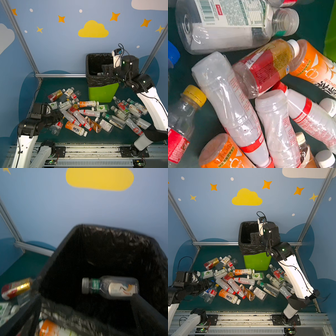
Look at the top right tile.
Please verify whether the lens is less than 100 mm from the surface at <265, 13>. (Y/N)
N
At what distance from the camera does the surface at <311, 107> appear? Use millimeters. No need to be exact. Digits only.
334
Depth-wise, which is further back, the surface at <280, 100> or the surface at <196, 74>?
surface at <280, 100>
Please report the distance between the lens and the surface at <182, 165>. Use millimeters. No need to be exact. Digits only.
266
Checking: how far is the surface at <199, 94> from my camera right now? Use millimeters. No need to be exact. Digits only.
251
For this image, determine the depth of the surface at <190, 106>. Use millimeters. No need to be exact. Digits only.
245
